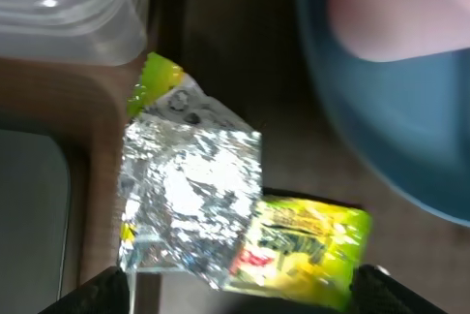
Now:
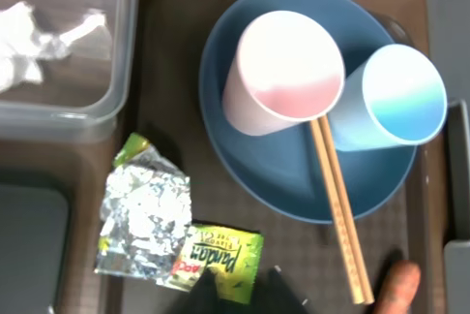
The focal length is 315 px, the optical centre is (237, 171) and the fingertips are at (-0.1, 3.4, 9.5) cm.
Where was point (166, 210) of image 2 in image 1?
[222, 177]
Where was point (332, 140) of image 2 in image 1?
out of view
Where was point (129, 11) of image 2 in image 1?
out of view
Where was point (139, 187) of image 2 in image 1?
[176, 145]
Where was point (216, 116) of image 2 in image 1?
[320, 33]
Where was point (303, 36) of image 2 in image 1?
out of view
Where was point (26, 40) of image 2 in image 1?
out of view
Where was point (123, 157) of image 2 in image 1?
[142, 95]
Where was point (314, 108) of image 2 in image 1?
out of view
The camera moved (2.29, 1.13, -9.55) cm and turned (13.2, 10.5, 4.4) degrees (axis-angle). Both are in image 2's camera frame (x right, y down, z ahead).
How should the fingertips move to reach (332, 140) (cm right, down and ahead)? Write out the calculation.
Match in image 1: out of view, so can't triangulate
Estimated depth ≈ 26.1 cm
Right of the camera = (x - centre x) × depth / focal length = (332 - 237) × 26.1 / 315 = 7.9 cm
Down from the camera = (y - centre y) × depth / focal length = (140 - 171) × 26.1 / 315 = -2.6 cm
From the fingertips = (right, down, depth) - fingertips = (7.9, -2.6, 26.1) - (-0.1, 3.4, 9.5) = (8.0, -6.0, 16.6) cm
Would the fingertips close on that exact spot? no
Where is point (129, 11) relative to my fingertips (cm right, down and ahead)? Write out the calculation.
Match in image 1: out of view, so can't triangulate
Estimated depth ≈ 16.9 cm
Right of the camera ≈ -5.9 cm
Down from the camera ≈ -8.7 cm
From the fingertips = (right, down, depth) - fingertips = (-5.9, -8.7, 16.9) - (-0.1, 3.4, 9.5) = (-5.8, -12.1, 7.4) cm
Would the fingertips close on that exact spot? no
